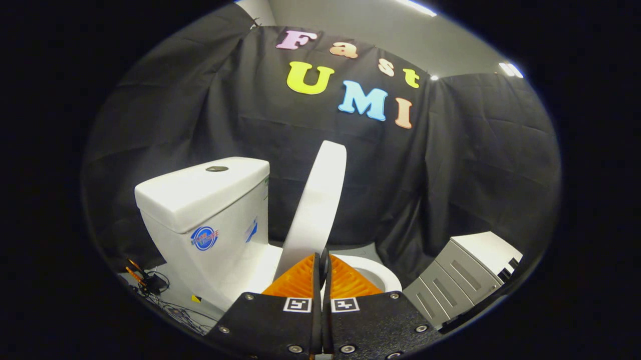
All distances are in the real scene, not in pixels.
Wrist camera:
[request] Report the point-to-point distance between the spot at <293, 294> and the spot at <369, 106>.
[reply] approx. 63.6 centimeters
[request] What's the distance to the spot at <369, 106> from the camera position?
[reply] approx. 52.6 centimeters
[request] i need the depth for the spot at <377, 210>
[reply] approx. 71.3 centimeters
